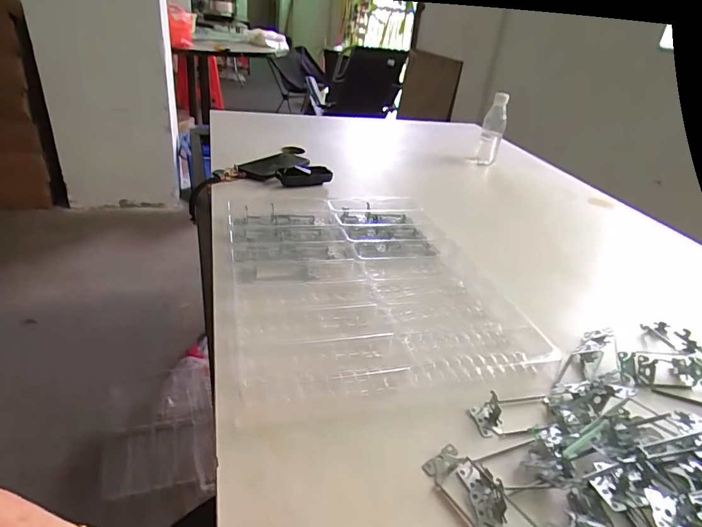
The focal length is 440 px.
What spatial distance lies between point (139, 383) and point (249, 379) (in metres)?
1.020

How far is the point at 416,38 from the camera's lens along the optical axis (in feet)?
8.611

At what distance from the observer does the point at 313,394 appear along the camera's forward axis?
1.385 ft

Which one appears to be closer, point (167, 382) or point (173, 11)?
point (167, 382)

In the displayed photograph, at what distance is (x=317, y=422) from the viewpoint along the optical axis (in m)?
0.401

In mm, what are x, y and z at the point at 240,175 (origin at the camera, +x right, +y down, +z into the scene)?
(-222, -177, 879)

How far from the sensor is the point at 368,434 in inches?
15.64

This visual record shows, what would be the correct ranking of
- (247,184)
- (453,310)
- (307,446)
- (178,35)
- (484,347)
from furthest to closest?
(178,35)
(247,184)
(453,310)
(484,347)
(307,446)

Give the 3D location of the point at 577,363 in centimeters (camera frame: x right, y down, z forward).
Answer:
(26.2, 11.6, 50.6)

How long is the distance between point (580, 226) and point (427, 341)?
0.615 m

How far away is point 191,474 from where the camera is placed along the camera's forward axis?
1113 mm

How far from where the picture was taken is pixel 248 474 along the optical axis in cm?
35.4

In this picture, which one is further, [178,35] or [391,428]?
[178,35]

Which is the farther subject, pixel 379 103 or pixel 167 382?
pixel 379 103

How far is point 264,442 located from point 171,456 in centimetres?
91.8

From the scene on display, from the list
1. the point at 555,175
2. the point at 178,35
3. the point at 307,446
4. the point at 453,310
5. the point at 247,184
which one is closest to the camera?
the point at 307,446

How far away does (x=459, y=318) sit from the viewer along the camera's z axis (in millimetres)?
562

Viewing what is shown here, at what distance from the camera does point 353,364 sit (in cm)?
47.1

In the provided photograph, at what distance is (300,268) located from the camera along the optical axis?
60.5cm

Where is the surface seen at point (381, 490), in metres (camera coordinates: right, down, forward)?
(0.025, 0.183, 0.353)

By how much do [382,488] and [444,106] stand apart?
101.46 inches

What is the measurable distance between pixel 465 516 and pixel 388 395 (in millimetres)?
125

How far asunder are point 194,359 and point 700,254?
1.266m
